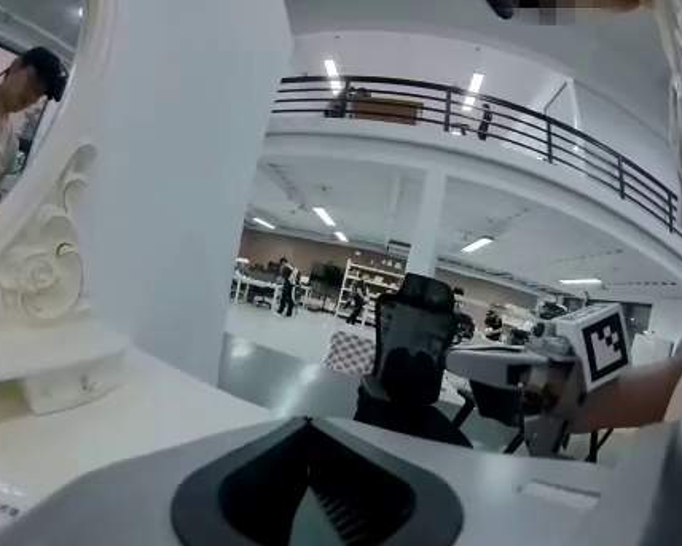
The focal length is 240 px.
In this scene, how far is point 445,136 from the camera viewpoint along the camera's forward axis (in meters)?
2.511

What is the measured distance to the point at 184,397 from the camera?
13.99 inches

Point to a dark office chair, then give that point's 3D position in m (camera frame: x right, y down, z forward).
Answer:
(410, 362), at (0.403, 0.497, 1.296)

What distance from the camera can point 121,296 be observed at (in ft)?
1.345

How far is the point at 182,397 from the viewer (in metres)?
0.352

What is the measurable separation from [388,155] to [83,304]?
2.941m

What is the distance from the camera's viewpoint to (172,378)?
400 mm

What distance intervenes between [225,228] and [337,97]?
3.184 m

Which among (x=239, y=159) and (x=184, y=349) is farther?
(x=239, y=159)

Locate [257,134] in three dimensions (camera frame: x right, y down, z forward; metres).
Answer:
(-0.305, -0.544, 0.837)

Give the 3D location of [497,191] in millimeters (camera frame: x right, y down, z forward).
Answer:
(1833, -967, 2584)

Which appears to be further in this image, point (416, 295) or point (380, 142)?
point (380, 142)

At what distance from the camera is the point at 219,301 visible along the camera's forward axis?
812 mm

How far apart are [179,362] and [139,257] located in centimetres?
37.8

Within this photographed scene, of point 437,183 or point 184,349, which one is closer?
point 184,349

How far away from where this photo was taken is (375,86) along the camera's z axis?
9.808ft

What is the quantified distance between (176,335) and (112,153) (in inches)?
20.53

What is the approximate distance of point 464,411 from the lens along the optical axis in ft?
3.689
